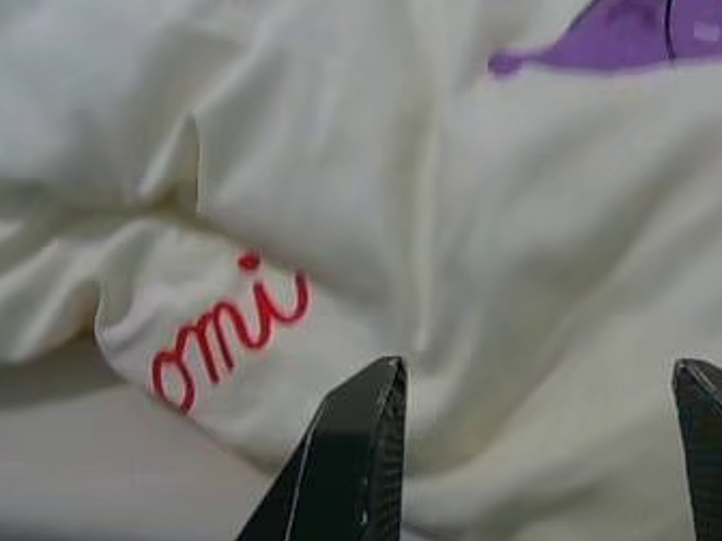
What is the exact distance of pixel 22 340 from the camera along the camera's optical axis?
0.32 metres

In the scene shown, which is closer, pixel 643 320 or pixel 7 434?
pixel 643 320

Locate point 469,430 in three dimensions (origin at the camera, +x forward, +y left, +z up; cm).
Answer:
(25.5, -3.2, -4.7)

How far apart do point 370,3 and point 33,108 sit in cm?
11.3

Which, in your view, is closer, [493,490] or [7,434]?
[493,490]

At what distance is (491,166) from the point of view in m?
0.25

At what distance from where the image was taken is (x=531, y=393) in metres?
0.24

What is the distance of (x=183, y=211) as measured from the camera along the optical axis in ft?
0.98

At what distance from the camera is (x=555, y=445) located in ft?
0.79

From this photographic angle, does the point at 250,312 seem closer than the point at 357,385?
No

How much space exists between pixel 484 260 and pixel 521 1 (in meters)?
0.08

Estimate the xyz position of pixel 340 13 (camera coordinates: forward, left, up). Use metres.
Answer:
(0.277, 0.006, 0.080)

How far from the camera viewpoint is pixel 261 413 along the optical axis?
29.0cm

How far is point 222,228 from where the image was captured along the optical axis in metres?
0.29

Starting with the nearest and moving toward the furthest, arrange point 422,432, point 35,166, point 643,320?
point 643,320 → point 422,432 → point 35,166

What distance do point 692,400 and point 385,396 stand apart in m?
0.04

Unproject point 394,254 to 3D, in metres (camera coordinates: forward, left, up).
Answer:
(0.263, -0.010, 0.005)

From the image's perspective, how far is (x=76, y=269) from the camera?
1.010 feet

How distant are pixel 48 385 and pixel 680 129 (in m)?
0.24

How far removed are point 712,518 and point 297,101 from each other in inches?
8.01

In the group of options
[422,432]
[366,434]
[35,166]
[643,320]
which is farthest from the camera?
[35,166]

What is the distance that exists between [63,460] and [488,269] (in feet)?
0.57

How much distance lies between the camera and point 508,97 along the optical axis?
25.6 cm
